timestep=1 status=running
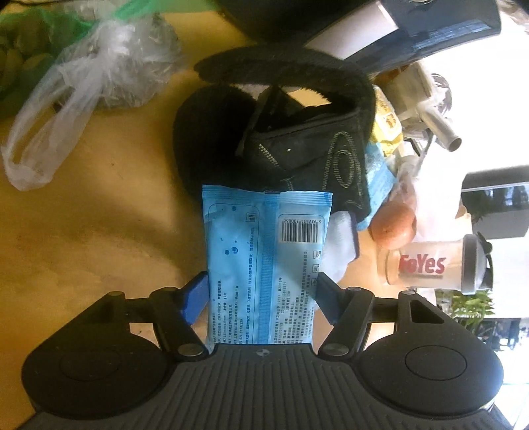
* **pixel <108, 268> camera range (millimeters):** 140
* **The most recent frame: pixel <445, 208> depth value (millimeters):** 419
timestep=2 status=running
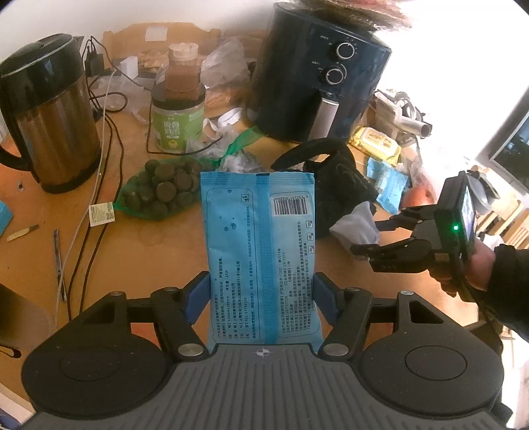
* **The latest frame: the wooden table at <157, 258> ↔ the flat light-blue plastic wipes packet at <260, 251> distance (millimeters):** 243
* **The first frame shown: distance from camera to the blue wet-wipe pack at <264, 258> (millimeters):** 142
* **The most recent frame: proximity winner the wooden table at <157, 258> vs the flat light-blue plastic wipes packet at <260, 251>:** flat light-blue plastic wipes packet
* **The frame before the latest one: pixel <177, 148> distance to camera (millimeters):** 162
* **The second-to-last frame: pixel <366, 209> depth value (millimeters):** 222
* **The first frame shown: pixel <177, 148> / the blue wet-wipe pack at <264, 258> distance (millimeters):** 97
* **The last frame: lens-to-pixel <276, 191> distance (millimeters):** 152
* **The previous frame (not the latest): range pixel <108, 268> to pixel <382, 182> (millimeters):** 361
